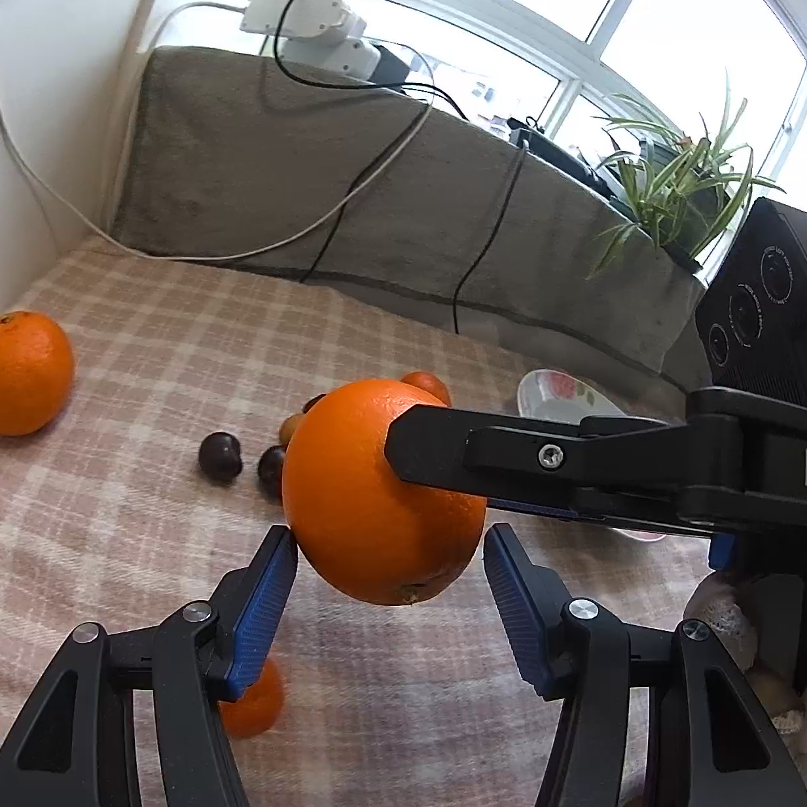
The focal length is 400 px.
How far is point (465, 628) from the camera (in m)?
0.182
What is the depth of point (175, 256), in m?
0.329
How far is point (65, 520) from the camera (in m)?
0.136
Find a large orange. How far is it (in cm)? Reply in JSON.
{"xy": [387, 540], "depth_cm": 10.0}
